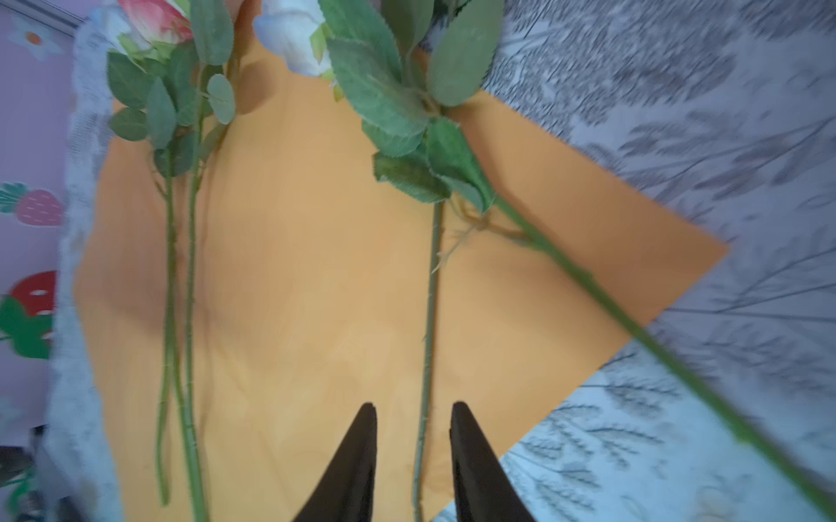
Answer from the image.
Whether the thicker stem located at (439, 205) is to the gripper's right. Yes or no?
yes

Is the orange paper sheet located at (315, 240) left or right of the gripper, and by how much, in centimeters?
left 6.9

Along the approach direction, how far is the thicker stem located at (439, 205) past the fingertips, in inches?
3.9

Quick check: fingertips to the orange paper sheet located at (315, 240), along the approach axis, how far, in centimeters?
13.5

